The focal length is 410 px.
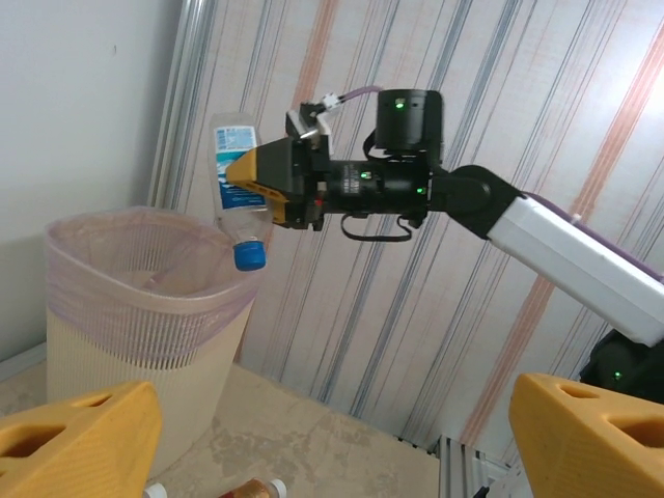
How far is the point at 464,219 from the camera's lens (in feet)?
1.295

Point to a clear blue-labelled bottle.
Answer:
(234,139)

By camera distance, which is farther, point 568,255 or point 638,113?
point 638,113

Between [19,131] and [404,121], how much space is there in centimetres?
59.2

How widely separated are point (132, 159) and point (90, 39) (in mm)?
244

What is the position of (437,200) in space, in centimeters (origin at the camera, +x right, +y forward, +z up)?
(10.6, 39.1, 4.4)

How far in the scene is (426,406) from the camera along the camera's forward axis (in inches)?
32.13

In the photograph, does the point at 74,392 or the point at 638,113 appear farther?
the point at 638,113

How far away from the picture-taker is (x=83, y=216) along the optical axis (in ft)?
1.811

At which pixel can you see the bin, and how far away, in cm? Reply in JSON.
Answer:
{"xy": [136, 332], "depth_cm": 43.9}

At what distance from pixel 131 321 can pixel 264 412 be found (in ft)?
1.264

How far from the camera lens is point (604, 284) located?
1.224 ft

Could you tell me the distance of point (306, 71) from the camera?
74.9 cm

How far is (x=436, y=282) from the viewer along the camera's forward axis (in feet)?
2.501

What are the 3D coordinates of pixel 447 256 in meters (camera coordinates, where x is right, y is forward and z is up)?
(0.222, 0.748, -0.019)

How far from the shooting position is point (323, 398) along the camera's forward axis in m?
0.878

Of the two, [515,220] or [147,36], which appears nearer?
[515,220]

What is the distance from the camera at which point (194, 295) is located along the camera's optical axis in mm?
449

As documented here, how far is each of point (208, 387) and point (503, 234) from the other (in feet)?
1.404
